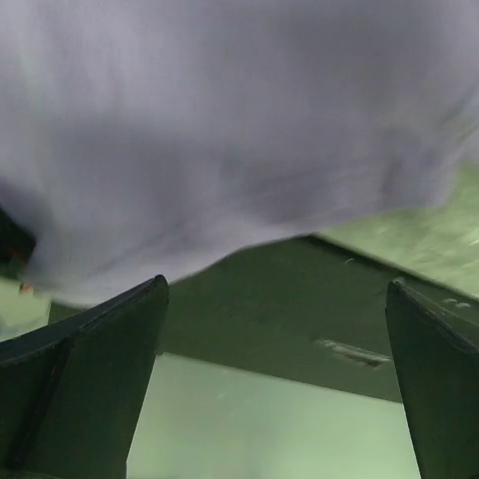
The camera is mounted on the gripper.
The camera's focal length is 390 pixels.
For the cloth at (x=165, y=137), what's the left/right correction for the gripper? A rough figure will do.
left by 0.04 m

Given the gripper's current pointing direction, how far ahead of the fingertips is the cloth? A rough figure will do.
0.04 m

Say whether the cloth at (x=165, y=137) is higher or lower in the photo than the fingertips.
higher

